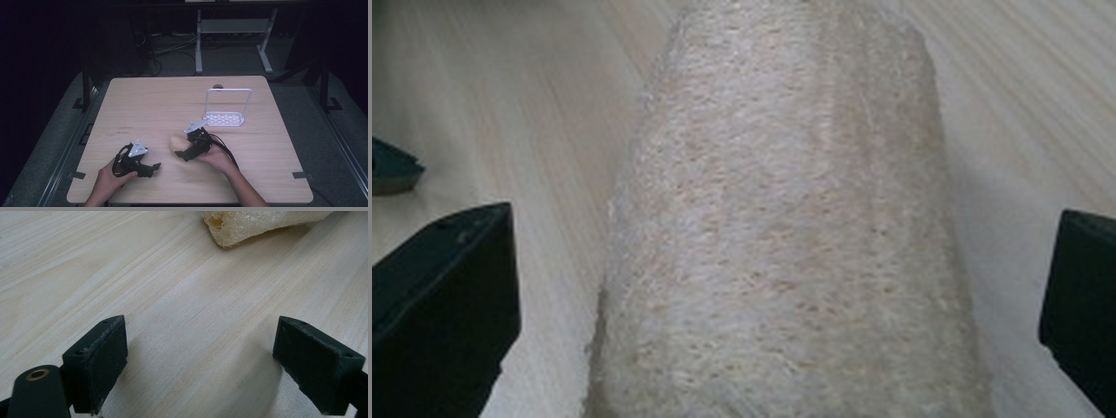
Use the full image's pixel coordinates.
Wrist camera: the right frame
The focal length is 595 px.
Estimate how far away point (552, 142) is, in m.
0.170
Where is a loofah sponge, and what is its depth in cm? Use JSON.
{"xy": [790, 255], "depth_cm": 7.9}
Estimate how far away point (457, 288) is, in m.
0.071
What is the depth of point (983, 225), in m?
0.143
